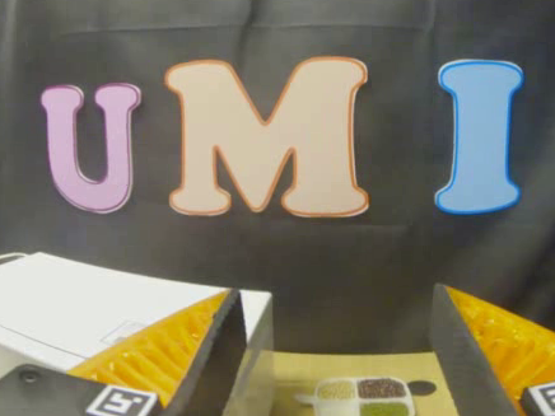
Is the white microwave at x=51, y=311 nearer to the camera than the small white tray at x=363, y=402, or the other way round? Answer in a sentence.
In the depth comparison of the small white tray at x=363, y=402 and the white microwave at x=51, y=311, the closer one is the white microwave.
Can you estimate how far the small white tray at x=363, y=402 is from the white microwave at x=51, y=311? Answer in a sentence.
The direct distance between the white microwave at x=51, y=311 and the small white tray at x=363, y=402 works out to 49.9 centimeters.
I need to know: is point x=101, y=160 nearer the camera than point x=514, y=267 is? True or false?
False.
